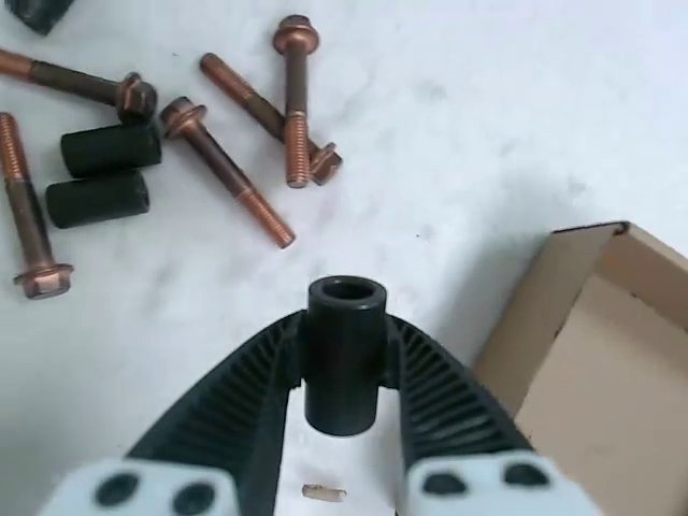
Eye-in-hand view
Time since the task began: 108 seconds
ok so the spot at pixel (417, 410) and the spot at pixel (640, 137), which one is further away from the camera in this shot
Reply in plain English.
Of the spot at pixel (417, 410) and the spot at pixel (640, 137), the one with the larger depth is the spot at pixel (640, 137).

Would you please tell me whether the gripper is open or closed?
The gripper is closed around an object.

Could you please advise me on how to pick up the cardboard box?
Gently, by its side walls

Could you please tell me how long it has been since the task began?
It has been 108 seconds since the task began.

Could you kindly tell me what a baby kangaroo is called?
A baby kangaroo is called a joey.

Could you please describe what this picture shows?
A gripper with black ribbed fingers holds a black hollow cylinder above a pale surface, with copper-coloured bolts, more black cylinders and an open cardboard box nearby.

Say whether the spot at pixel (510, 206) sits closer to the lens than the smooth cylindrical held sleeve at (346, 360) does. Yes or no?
no

